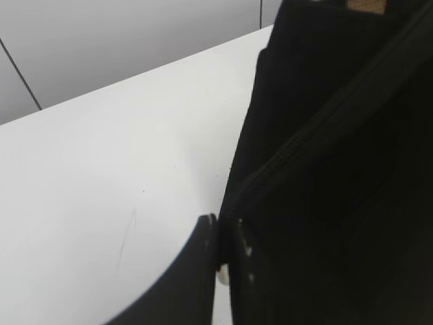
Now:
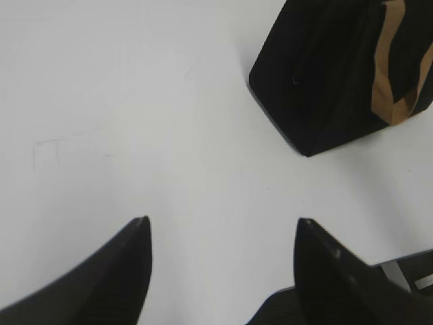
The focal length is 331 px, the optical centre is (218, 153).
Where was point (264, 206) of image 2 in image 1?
out of view
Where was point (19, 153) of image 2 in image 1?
out of view
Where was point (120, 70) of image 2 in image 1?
out of view
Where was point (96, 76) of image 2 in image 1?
out of view
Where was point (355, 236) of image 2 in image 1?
out of view
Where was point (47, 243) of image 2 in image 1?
out of view
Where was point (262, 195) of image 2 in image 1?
out of view
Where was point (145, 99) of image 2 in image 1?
out of view
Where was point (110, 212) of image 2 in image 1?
out of view
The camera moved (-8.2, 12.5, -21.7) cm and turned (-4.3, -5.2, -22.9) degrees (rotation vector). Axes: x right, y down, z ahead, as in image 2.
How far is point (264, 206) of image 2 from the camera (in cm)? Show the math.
In image 1: out of view, so can't triangulate
Estimated depth: about 38.2 cm
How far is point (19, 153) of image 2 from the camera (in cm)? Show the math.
In image 1: out of view, so can't triangulate
Estimated depth: about 37.4 cm
